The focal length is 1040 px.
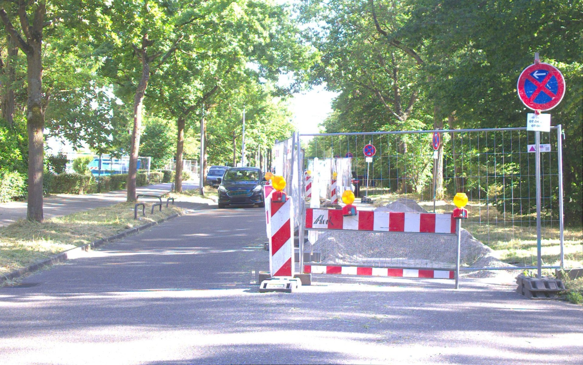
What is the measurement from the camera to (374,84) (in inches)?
2186

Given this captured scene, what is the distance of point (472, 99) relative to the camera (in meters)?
27.2

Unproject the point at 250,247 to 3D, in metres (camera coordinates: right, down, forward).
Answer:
(-0.77, 1.34, 20.66)

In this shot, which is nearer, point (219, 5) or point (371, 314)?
point (371, 314)

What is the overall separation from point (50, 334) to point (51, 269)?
22.4 feet

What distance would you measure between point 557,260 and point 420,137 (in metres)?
43.1

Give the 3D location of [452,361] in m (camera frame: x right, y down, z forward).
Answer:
(1.31, 1.45, 8.36)

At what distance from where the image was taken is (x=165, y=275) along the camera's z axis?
1541cm

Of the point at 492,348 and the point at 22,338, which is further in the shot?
the point at 22,338

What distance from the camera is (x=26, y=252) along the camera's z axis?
17.6 m

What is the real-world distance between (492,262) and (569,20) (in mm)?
7971

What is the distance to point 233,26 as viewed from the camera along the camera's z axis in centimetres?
3536

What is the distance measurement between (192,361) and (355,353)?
1.40 metres

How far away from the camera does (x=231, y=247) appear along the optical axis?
2093 centimetres

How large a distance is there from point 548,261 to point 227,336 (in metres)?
8.04

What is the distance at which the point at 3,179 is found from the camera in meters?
35.7

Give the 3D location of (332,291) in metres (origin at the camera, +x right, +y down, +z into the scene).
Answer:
(0.54, 1.42, 13.24)

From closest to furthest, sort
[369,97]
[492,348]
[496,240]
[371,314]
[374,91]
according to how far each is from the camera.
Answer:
1. [492,348]
2. [371,314]
3. [496,240]
4. [374,91]
5. [369,97]

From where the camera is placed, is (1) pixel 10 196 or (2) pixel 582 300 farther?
(1) pixel 10 196

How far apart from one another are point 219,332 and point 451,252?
8.92 metres

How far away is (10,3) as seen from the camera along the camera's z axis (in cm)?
2261

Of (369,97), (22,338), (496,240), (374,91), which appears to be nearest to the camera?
(22,338)

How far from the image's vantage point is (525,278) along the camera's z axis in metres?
15.1
